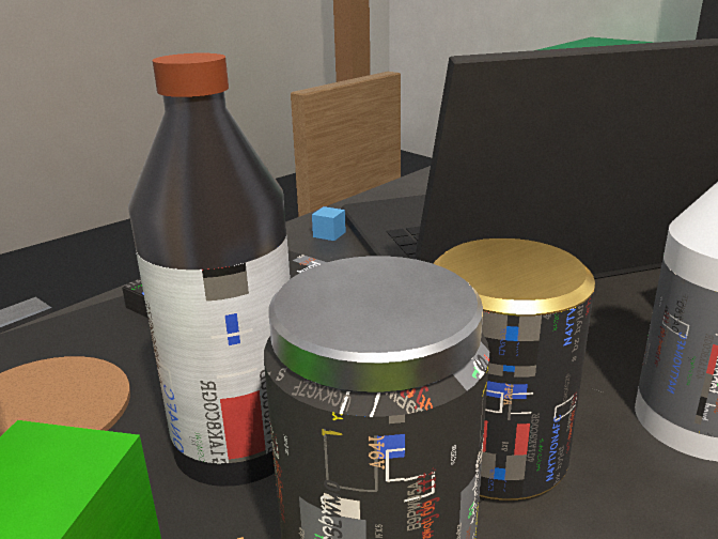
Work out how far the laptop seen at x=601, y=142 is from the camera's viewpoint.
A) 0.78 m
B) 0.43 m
B
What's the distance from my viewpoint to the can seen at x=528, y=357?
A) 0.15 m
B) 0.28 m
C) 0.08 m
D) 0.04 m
B
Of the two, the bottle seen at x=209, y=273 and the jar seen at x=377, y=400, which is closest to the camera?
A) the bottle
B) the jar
B
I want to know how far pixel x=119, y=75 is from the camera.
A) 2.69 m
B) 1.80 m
A
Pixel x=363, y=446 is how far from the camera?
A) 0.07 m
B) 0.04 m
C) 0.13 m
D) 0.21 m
D
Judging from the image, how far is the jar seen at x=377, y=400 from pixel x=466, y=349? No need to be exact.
0.03 m
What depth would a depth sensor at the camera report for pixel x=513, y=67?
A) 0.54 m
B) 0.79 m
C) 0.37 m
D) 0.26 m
C
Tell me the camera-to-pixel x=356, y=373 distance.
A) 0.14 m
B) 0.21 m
B
